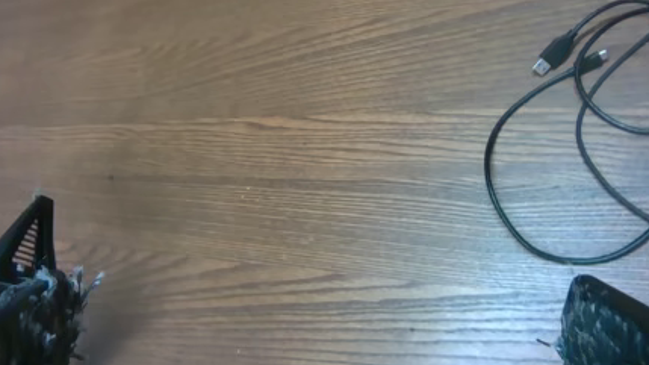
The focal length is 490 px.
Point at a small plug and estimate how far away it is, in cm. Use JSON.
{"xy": [558, 50], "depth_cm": 45.6}
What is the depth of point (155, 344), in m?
0.511
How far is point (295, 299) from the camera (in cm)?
46.8
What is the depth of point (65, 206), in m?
0.649
